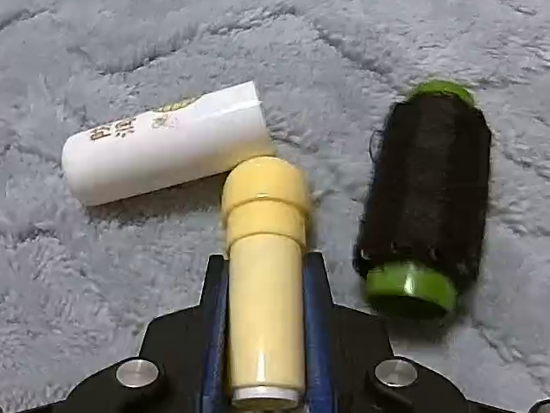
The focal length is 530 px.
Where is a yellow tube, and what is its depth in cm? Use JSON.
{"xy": [262, 285], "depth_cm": 10.3}
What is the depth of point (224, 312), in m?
0.101
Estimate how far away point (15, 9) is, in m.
0.200
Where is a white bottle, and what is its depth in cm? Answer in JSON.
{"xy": [166, 142], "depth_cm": 12.4}
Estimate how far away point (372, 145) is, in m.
0.137
